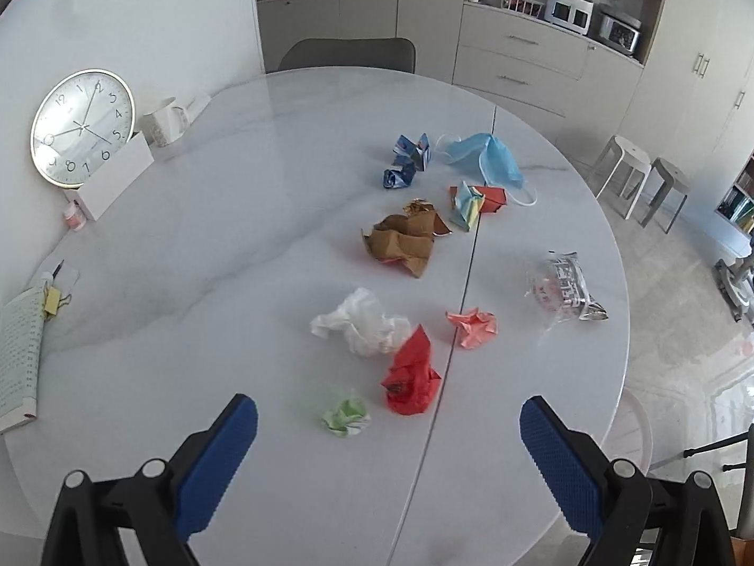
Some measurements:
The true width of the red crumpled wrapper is 5.1cm.
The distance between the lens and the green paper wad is 26.9cm.
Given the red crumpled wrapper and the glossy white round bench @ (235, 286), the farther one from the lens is the glossy white round bench.
